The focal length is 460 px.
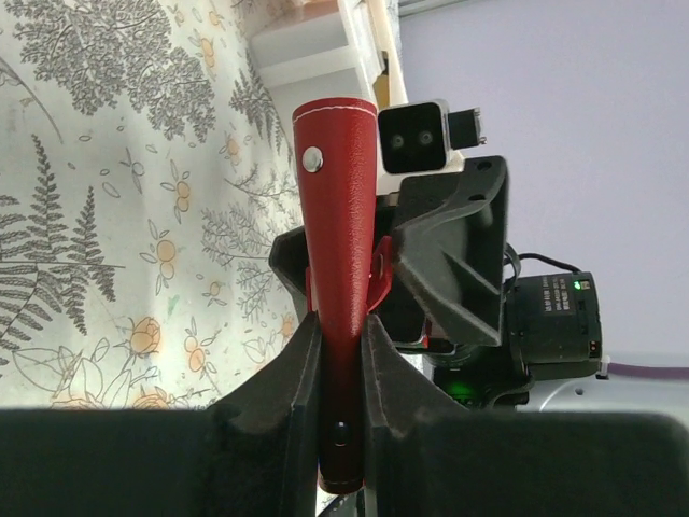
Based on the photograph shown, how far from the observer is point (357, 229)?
4.82 inches

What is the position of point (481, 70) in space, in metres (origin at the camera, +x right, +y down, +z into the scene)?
(0.243, -0.333, 0.816)

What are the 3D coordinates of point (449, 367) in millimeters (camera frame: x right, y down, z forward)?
(73, 76, 318)

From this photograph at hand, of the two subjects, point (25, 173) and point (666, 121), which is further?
point (666, 121)

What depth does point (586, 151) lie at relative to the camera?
746 millimetres

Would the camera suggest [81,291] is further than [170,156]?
No

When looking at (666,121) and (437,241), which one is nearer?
(437,241)

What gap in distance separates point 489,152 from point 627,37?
27.6cm

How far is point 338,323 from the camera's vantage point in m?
0.119

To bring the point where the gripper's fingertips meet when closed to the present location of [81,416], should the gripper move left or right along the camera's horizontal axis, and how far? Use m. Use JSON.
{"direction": "left", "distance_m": 0.019}

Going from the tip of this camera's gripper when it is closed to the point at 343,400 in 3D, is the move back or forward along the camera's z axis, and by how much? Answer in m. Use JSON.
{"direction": "back", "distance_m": 0.034}

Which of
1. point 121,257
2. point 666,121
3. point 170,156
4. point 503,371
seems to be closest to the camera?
point 121,257

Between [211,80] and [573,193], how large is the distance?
0.653 metres

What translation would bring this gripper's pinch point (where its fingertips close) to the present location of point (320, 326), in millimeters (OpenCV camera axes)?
(-7, -2, -24)

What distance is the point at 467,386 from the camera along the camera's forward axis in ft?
1.048

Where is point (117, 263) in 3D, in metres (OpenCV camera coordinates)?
(-0.100, 0.002, 0.205)

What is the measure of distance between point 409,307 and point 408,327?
1.0 centimetres

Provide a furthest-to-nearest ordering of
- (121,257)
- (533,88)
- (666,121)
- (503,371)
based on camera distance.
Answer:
(533,88) → (666,121) → (503,371) → (121,257)

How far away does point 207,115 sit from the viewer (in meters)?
0.275

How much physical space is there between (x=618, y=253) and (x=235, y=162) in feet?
2.164

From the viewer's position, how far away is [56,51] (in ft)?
0.609

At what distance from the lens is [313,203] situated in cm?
12.2

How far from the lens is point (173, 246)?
23.9 cm

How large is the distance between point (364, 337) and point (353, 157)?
47 mm

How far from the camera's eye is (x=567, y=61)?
766 millimetres

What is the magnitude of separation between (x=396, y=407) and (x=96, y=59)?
0.207 meters

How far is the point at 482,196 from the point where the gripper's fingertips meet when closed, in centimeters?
10.4
